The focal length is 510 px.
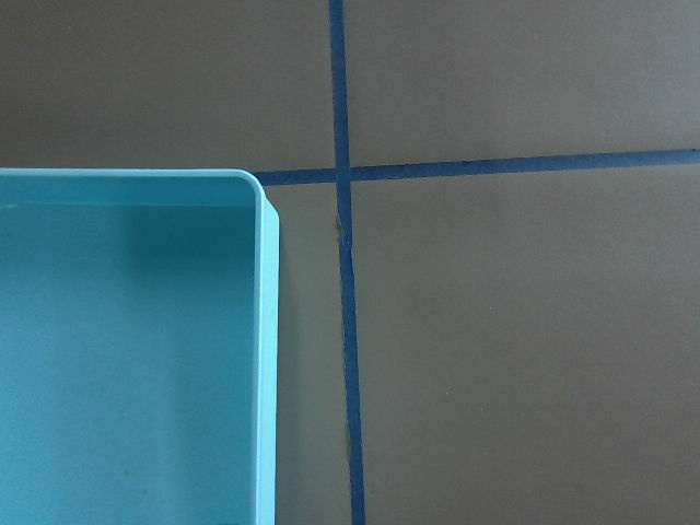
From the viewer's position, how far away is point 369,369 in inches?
14.53

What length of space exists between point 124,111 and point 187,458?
0.851ft

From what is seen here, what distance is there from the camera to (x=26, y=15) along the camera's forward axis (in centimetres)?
37.3

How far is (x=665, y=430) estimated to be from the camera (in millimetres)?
363

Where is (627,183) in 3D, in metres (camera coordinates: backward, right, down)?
(-0.361, 0.197, -0.056)

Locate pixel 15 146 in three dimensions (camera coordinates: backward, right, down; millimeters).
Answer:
(-374, -249, -85)

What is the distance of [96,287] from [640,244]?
1.296 ft

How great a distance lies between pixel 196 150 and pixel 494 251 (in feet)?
0.75

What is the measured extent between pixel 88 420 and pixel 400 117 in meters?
0.32

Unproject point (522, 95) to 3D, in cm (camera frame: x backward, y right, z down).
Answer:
(-36.3, 12.3, -11.9)

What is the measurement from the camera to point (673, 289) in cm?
36.1

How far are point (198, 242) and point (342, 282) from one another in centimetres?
10.9

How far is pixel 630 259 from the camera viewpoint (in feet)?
1.19

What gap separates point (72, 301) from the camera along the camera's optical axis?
1.218 ft

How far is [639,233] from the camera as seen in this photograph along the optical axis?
36.2cm

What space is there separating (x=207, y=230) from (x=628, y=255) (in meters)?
0.30

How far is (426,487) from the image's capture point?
0.37m

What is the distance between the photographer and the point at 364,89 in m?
0.37
